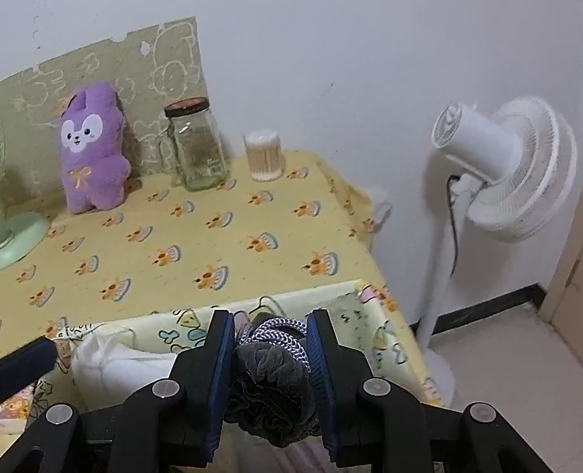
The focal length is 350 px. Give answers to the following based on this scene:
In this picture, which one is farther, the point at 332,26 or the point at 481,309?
the point at 481,309

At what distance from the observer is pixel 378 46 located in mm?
583

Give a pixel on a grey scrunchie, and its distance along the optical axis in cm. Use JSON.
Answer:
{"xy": [272, 387], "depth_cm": 10.9}

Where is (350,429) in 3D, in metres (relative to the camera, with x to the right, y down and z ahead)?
(0.014, 0.043, 0.070)

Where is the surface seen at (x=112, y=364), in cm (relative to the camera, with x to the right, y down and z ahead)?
(-9.4, 6.9, 16.1)

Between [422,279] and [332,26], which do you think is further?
[422,279]

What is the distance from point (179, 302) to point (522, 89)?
0.86m

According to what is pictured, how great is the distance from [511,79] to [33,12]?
1016 millimetres

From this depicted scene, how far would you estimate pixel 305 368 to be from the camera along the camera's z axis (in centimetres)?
11.0

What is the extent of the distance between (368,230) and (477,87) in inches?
16.24

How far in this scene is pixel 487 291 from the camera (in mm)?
1051

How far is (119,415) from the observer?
0.07m

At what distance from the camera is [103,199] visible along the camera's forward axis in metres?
0.53

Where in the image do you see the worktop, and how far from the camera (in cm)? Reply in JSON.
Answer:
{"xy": [180, 255], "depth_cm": 41.0}

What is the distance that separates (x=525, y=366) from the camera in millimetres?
945

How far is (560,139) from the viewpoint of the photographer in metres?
0.44

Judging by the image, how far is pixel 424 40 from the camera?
0.58 metres

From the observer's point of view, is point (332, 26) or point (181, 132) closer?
point (181, 132)

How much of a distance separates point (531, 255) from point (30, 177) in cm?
144.6
